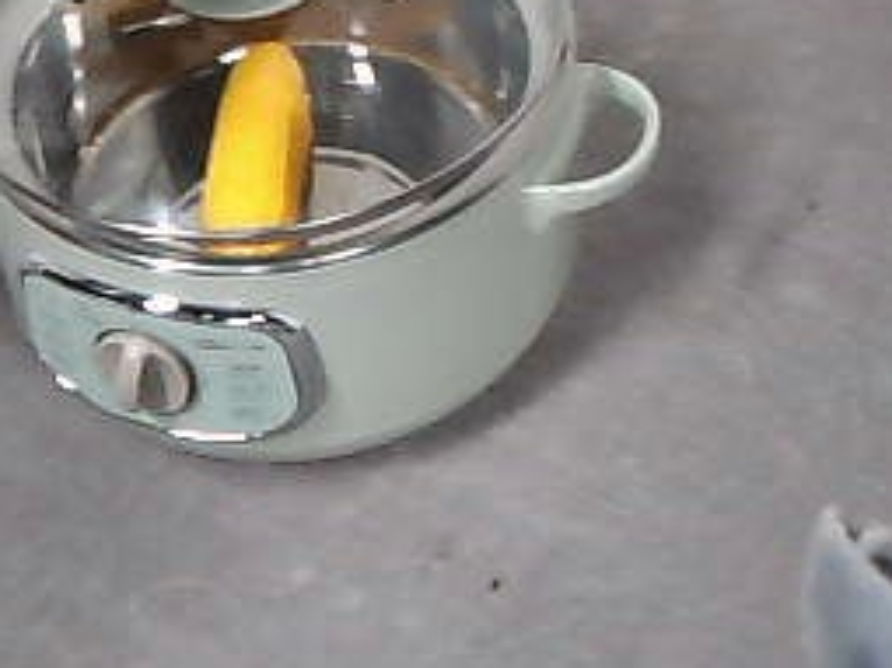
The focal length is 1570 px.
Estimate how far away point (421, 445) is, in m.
0.64
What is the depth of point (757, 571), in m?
0.59
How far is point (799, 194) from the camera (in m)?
0.71
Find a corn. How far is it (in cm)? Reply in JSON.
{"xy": [260, 141], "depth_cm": 63.6}
